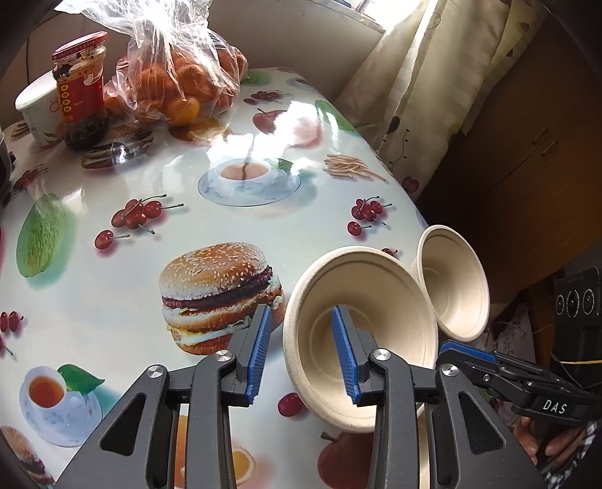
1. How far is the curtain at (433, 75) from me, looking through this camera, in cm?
I'd estimate 28.8 cm.
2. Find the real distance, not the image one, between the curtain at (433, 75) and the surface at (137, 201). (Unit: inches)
That's roughly 20.1 in.
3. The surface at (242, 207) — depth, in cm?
Estimated at 20.6 cm.
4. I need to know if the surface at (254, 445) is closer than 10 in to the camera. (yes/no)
Yes
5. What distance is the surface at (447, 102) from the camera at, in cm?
31.7 cm, roughly.
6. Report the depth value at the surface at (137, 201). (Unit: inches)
6.5 in, roughly.
